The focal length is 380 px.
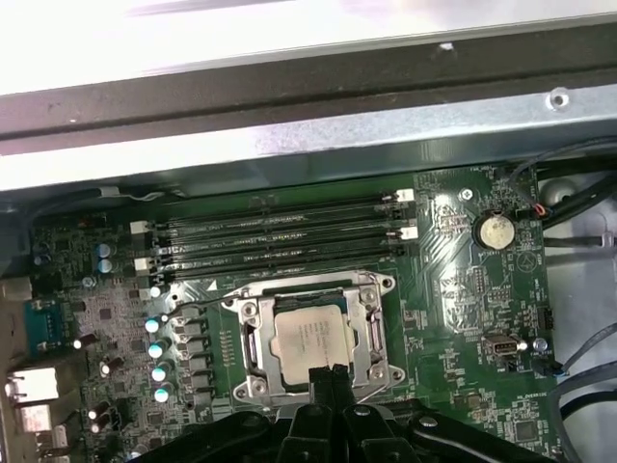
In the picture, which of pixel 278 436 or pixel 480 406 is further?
pixel 480 406

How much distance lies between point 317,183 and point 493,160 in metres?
0.101

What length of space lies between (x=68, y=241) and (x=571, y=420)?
1.086ft

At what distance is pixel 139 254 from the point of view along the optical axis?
0.211m

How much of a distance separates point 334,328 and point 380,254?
0.050 meters

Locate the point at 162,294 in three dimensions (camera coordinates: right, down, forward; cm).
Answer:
(-8.4, 3.5, 22.3)

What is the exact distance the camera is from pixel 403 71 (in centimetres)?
7.4

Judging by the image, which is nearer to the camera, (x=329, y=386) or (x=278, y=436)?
(x=278, y=436)

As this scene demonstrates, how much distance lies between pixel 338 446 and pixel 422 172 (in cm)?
15.8

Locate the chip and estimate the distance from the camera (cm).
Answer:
(310,334), 21.8 cm

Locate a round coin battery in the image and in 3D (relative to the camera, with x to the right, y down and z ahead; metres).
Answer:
(494, 230), at (0.108, -0.003, 0.220)

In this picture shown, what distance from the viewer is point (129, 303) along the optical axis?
227 mm

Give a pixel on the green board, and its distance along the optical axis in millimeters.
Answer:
[462, 290], 227 millimeters

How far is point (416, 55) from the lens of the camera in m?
0.074

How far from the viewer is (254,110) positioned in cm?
7.5

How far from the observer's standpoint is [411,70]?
0.243 feet

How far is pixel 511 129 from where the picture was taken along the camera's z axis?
0.076 m

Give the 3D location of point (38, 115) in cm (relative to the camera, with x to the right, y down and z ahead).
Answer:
(-5.3, -2.4, 7.4)

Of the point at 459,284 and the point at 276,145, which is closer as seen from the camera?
the point at 276,145

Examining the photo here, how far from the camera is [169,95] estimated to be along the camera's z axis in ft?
0.244
